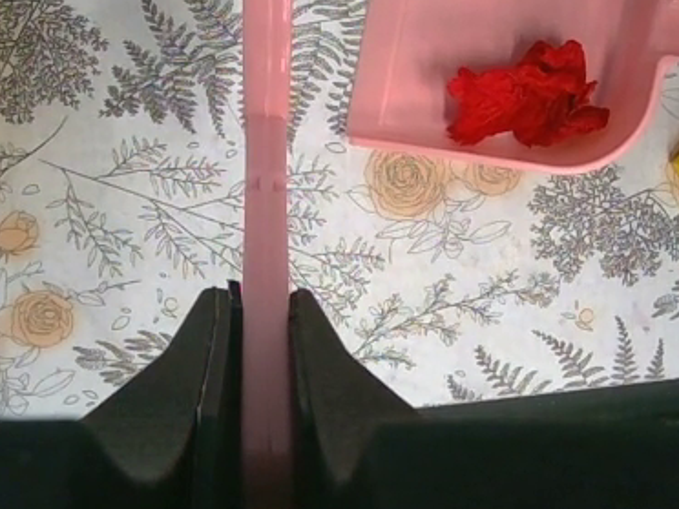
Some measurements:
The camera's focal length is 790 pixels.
From where this photo was taken, how far away is the spot at (265,24) (cm)?
12.0
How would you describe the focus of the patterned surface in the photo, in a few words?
Reasonably sharp, slightly soft.
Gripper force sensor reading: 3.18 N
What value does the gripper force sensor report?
The gripper force sensor reports 3.18 N.
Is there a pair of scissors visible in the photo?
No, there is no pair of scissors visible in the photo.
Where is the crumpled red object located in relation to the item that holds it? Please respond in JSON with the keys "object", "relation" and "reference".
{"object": "crumpled red object", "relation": "in", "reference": "pink dustpan-like container"}
